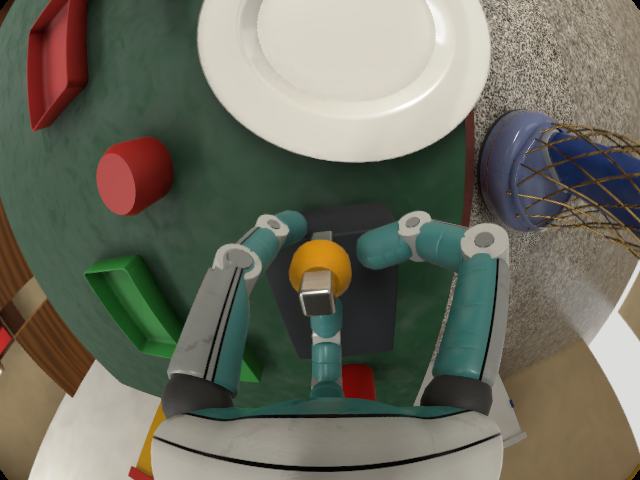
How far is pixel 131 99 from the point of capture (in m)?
0.151

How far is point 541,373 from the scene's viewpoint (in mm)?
1692

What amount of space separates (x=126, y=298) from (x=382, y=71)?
440mm

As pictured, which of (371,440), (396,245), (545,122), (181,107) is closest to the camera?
(371,440)

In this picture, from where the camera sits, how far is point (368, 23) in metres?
0.122

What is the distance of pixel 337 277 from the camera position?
90mm

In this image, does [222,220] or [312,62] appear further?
[222,220]

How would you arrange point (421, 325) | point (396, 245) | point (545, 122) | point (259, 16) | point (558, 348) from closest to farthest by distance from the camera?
point (396, 245) < point (259, 16) < point (421, 325) < point (545, 122) < point (558, 348)

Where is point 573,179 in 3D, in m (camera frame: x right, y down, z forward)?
(0.985, -0.235, 0.518)

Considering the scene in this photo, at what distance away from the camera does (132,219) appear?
216mm

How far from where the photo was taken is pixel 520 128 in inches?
24.04

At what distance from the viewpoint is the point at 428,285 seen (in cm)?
24.3

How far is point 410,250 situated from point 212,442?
0.094 metres

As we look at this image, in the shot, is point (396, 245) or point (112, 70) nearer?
point (396, 245)

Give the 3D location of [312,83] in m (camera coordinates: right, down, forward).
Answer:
(-0.006, -0.116, 0.150)

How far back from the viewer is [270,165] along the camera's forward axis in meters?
0.187

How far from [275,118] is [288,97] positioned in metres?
0.018

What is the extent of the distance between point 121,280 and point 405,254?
0.376m

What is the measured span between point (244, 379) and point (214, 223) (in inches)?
9.92

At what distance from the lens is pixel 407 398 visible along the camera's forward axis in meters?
0.398

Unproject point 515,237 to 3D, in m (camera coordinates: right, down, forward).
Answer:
(1.116, -0.014, 1.034)

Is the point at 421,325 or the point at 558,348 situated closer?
the point at 421,325

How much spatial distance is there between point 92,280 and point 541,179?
1.400 meters
